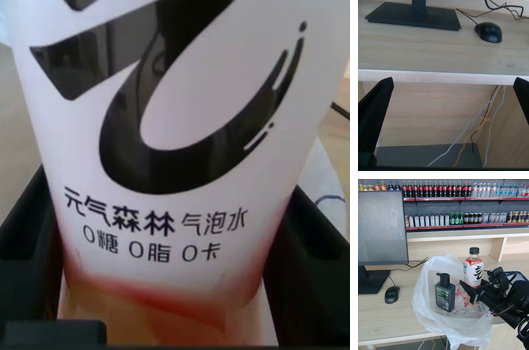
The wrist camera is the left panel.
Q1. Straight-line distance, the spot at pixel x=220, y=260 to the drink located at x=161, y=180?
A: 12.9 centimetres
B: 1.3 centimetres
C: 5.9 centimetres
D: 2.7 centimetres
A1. D

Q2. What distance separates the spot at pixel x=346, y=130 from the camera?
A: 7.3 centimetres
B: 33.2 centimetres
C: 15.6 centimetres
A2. B

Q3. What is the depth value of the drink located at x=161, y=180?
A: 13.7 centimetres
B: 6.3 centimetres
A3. B

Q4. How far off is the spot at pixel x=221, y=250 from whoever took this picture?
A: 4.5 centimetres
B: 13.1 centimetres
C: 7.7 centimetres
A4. C

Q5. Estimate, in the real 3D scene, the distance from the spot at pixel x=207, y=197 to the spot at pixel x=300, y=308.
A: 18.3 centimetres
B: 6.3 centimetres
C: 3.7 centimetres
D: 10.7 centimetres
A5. C

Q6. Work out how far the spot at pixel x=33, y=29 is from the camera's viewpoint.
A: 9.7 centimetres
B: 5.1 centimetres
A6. B

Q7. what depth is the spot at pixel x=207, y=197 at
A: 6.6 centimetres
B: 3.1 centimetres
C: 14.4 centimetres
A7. A

